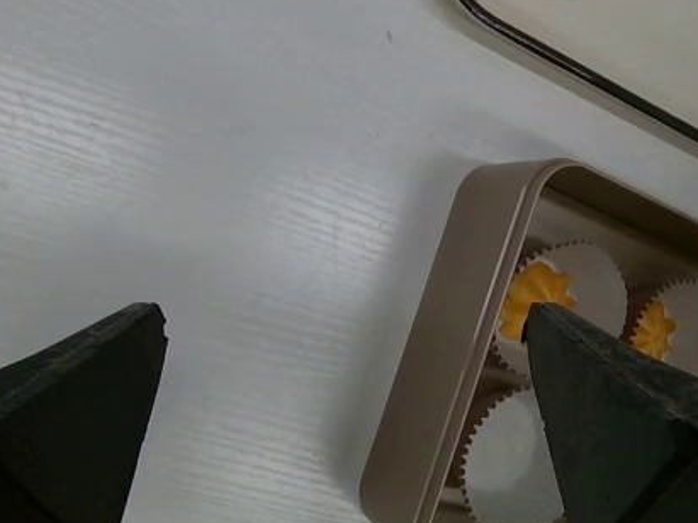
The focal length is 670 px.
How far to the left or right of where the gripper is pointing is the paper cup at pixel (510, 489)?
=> right by 7.5 cm
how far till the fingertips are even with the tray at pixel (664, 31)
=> 23.4 cm
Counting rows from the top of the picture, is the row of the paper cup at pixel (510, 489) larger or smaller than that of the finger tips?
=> larger
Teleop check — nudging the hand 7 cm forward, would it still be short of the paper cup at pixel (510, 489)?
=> no
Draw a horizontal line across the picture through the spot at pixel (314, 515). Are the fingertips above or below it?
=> above
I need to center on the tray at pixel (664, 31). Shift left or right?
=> right
